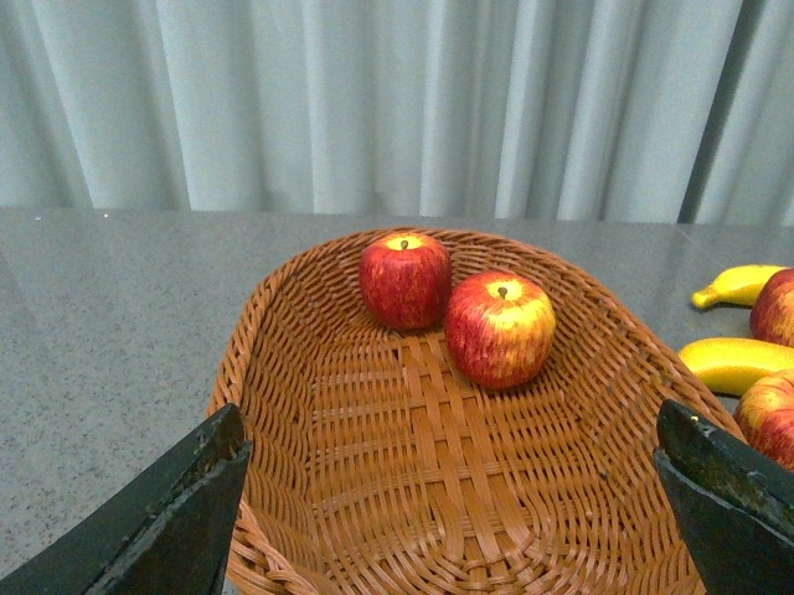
hand lateral shift for the yellow-red apple at column 764, row 412: right 7.1 inches
Euclidean distance to the apple basket at column 401, row 477 from fingertips: 6.9 inches
Vertical direction from the gripper's centerline to the yellow-red apple at column 764, row 412 in wrist view: down
